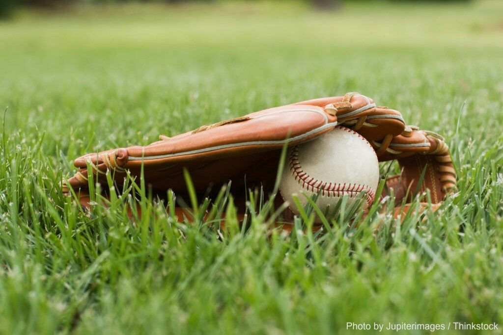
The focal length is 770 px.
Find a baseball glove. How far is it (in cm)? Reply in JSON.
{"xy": [264, 147], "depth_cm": 55.6}
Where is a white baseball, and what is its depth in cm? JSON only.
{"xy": [331, 169], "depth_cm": 56.9}
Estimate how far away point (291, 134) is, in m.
0.546
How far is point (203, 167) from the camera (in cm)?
60.5
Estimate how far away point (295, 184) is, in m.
0.577
